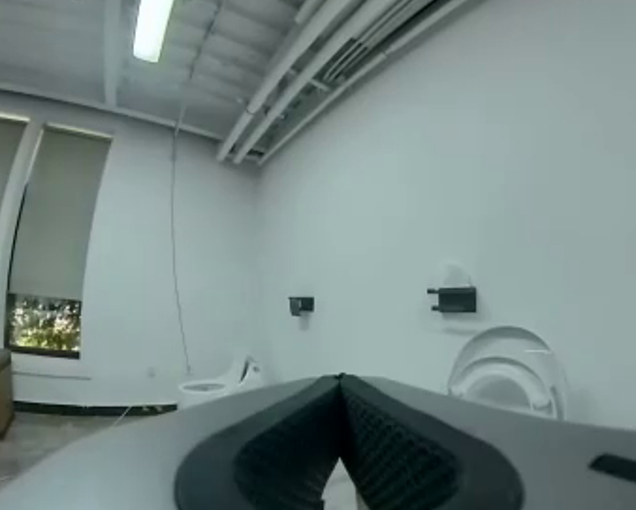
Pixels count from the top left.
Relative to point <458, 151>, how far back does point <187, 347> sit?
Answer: Approximately 4.4 ft.
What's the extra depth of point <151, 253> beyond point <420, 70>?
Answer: Approximately 3.6 ft.
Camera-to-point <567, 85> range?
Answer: Approximately 2.3 ft.
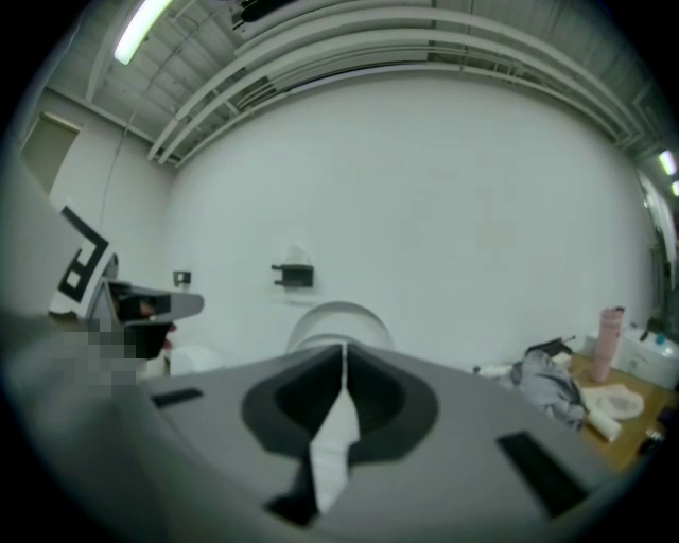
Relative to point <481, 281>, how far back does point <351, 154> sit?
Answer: Approximately 0.6 ft.
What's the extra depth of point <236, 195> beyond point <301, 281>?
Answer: Approximately 0.9 ft.
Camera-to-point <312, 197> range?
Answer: Approximately 2.4 ft.
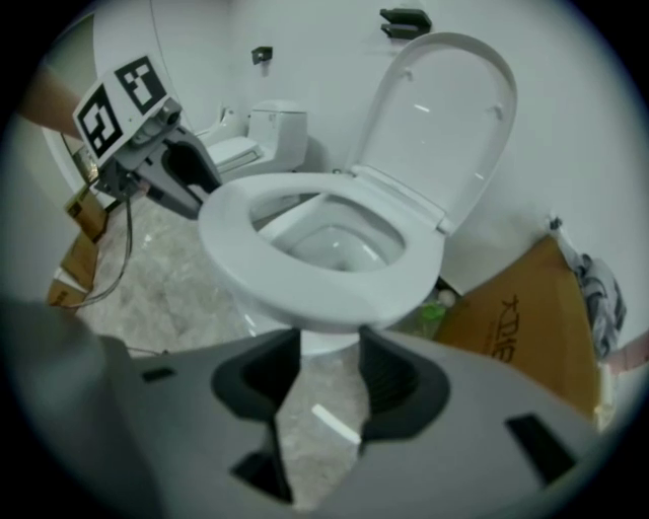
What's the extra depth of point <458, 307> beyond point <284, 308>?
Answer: Approximately 1.7 ft.
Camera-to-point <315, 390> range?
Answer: Approximately 1.6 ft.
